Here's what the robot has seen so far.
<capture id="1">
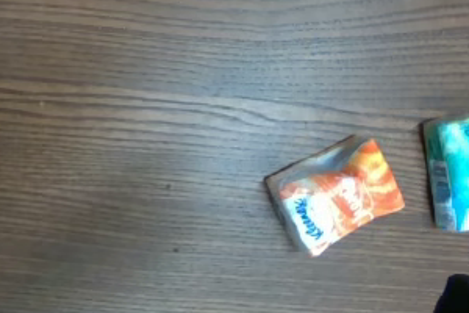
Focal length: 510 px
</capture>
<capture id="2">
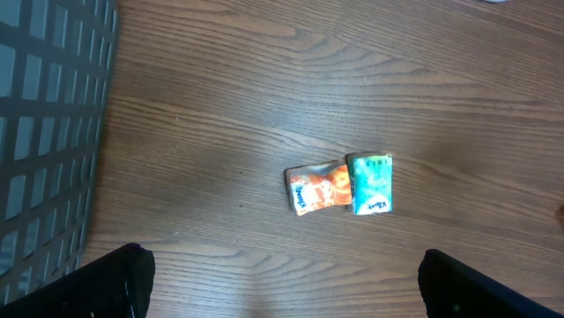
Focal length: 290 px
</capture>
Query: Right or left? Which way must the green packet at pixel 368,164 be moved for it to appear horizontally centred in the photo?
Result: Left.
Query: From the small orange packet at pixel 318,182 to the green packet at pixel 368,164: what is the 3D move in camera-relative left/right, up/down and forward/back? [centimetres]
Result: 6.2 centimeters to the right / 2.1 centimeters up / 0.8 centimeters forward.
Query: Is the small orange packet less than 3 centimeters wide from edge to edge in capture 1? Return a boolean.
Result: False
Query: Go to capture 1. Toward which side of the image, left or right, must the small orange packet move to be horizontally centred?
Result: Left.
